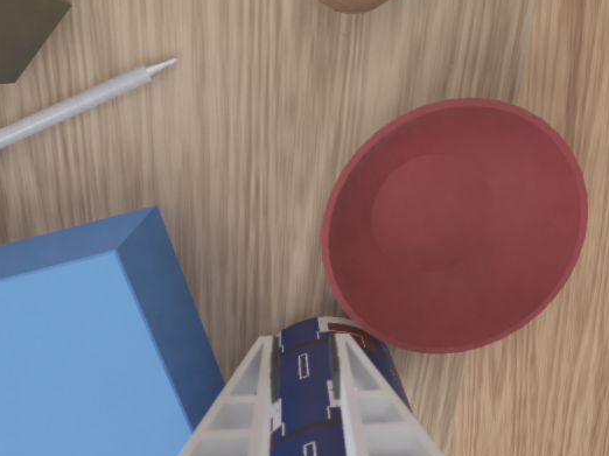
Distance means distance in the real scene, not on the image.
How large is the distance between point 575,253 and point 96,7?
22.1 cm

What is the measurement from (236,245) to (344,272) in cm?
5.5

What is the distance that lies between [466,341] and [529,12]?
145 millimetres

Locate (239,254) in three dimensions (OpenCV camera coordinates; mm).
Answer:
(-31, 13, 228)

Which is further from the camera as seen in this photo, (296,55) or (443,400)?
(443,400)

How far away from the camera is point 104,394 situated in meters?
0.181

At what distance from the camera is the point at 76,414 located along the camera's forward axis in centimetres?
18.3

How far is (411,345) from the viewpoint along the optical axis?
208mm

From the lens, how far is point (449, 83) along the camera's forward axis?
0.679ft

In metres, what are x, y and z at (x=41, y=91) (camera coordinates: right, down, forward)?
(-0.110, -0.057, 0.201)

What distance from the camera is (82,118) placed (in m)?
0.205

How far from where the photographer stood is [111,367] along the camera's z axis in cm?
17.7

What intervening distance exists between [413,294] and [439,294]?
13 millimetres

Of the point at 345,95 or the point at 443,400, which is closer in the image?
the point at 345,95

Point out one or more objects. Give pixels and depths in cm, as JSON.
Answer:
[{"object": "pen", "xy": [53, 114], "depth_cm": 19.7}, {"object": "bowl", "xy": [454, 225], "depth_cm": 22.4}, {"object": "can", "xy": [315, 420], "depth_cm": 16.7}, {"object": "box", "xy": [69, 371], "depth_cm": 17.7}]

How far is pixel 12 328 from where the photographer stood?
17.0 cm

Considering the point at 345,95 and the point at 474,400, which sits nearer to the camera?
the point at 345,95

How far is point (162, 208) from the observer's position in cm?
21.9
